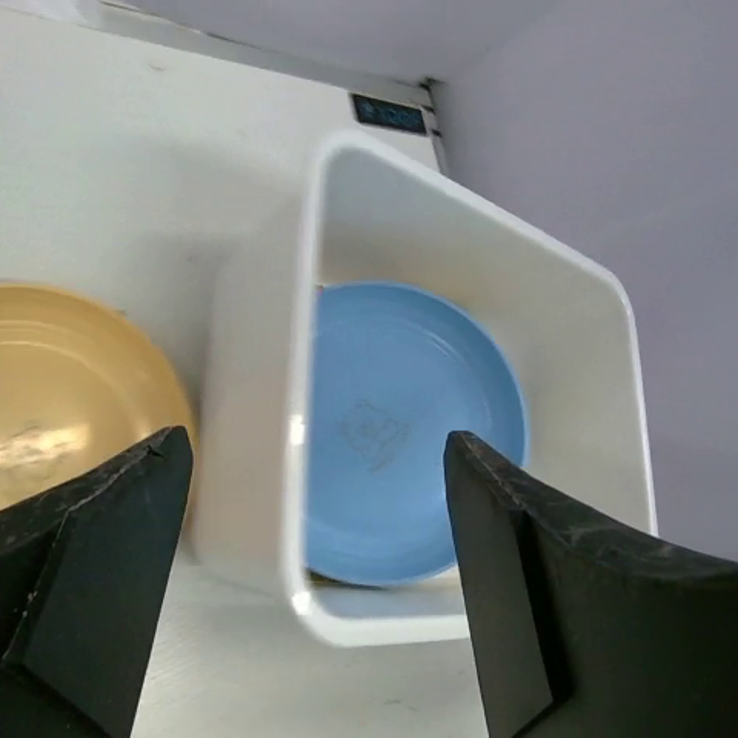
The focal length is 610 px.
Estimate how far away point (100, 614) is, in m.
0.097
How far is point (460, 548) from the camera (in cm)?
12.7
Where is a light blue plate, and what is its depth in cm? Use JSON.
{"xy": [411, 372], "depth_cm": 41.7}
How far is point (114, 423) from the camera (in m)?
0.384
